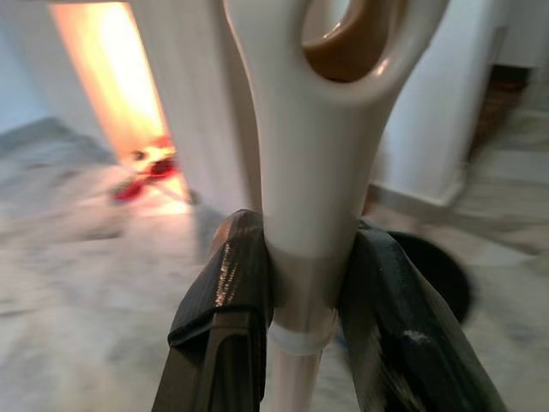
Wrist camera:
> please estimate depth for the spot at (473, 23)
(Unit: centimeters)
85.2 centimeters
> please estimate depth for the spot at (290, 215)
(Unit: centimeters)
7.0 centimeters
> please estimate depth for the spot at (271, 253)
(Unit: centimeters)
7.9 centimeters
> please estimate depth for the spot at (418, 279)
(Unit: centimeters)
7.1 centimeters
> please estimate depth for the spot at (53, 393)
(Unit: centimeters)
86.6 centimeters
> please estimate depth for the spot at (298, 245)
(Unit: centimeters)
7.4 centimeters
